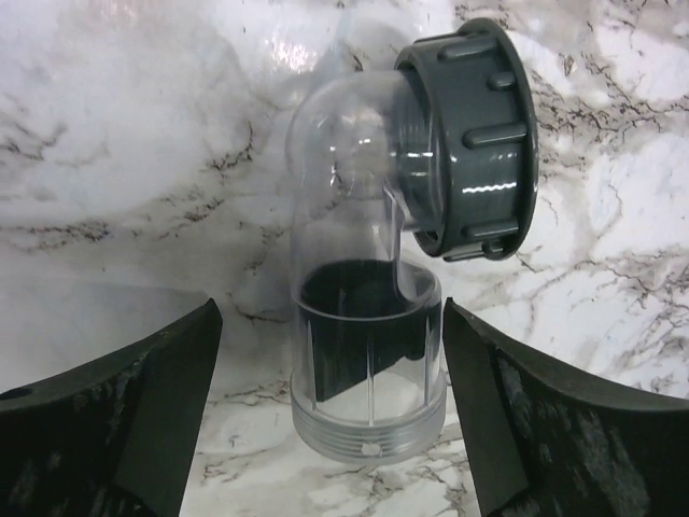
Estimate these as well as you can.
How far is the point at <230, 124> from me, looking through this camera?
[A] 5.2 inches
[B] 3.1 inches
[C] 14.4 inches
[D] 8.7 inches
A
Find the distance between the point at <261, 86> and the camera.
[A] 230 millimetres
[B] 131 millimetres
B
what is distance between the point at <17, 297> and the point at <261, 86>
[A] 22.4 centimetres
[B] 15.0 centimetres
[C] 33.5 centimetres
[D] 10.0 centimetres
D
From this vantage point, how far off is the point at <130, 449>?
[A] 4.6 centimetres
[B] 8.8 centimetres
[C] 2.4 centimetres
B
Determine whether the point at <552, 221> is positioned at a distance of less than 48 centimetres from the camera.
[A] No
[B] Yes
B
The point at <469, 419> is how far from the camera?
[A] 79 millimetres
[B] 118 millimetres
B
